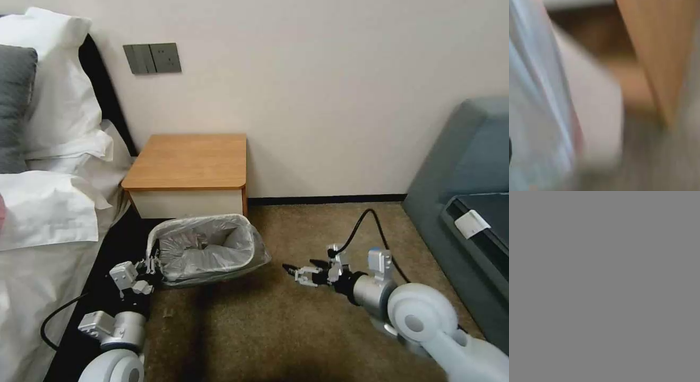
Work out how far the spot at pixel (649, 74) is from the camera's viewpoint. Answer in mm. 471 millimetres from the camera.
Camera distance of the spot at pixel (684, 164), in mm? The depth is 510 millimetres.
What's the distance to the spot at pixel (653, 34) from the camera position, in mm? The spot at pixel (653, 34) sits about 475 millimetres away.
